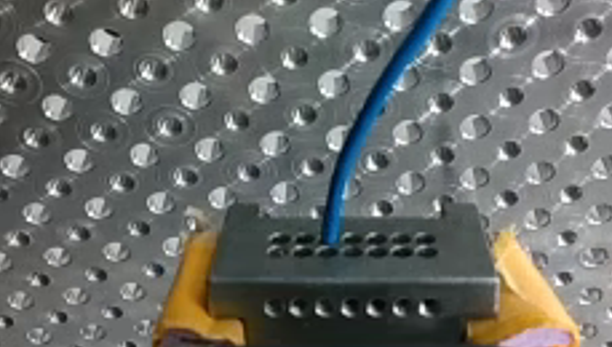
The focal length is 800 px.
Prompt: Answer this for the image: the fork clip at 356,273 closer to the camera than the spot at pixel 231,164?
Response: Yep

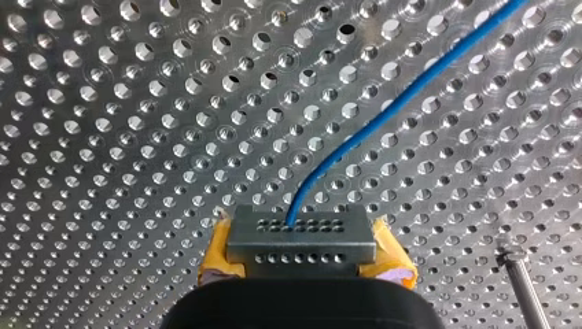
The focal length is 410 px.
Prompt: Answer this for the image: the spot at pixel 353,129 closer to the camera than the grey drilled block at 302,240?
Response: Nope

